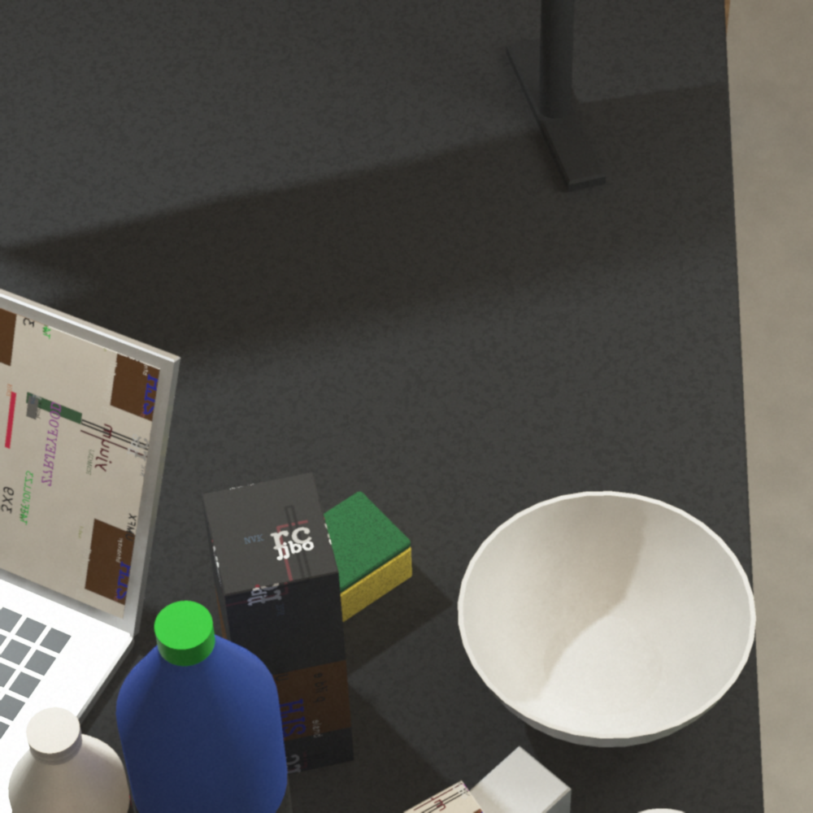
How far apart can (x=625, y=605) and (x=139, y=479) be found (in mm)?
332

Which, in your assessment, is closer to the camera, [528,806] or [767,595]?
[528,806]

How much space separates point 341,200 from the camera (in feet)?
6.28

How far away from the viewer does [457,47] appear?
6.613ft

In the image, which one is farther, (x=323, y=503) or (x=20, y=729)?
(x=323, y=503)

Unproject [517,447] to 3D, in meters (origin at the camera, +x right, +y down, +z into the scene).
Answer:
(0.078, 0.029, 1.761)

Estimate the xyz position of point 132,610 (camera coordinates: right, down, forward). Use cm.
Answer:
(-17.9, 13.3, 164.9)

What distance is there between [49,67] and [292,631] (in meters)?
0.70

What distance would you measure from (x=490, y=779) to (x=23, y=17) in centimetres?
82.3

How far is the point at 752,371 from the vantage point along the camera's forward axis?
2.91 m

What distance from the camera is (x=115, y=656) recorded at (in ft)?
5.40

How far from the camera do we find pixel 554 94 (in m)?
1.93

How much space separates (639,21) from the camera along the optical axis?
2029 mm

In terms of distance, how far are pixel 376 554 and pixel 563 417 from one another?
0.20m

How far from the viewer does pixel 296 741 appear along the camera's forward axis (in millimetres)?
1573

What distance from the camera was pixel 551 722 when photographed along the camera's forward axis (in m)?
1.60

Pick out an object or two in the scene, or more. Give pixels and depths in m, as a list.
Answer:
- bottle (202, 723): 1.323 m

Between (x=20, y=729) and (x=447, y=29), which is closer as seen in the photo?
(x=20, y=729)
